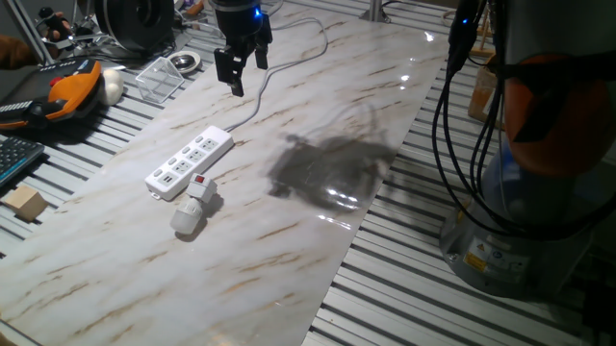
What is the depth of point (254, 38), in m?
0.775
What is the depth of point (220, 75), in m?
0.763
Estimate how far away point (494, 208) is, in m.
0.681
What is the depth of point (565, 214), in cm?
65.8
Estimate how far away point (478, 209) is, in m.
0.707
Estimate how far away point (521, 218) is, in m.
0.661
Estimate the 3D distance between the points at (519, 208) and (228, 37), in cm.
53.3
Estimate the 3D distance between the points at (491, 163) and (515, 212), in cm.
8.5
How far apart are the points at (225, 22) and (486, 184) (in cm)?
49.0
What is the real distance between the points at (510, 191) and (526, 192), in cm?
2.1
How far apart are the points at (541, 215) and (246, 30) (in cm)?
54.0
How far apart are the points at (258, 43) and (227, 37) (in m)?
0.072
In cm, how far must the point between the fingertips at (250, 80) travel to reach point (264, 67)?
4.3
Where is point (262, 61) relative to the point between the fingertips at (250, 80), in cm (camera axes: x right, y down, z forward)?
2.1, -3.8, 1.2
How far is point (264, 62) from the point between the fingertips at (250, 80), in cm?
4.5
